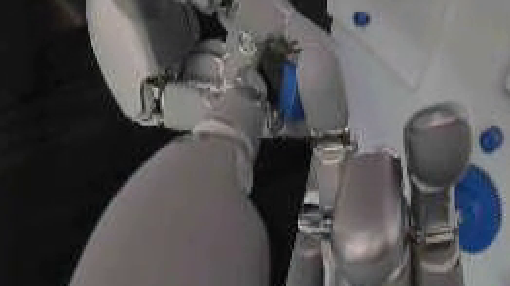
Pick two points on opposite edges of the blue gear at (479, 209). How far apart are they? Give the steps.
Real span ≈ 5.3 cm
Opposite edges: (475, 165), (483, 249)
Span in pixels = √((483 - 475)² + (249 - 165)²) = 84 px
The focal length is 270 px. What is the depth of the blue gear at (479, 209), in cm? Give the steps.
Depth = focal length × real span / span in pixels = 270 × 5.3 / 84 = 17.0 cm
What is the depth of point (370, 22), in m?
0.235
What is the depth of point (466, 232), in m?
0.174
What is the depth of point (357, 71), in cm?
29.4
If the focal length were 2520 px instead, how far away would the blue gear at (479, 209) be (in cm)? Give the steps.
Depth = focal length × real span / span in pixels = 2520 × 5.3 / 84 = 159.0 cm
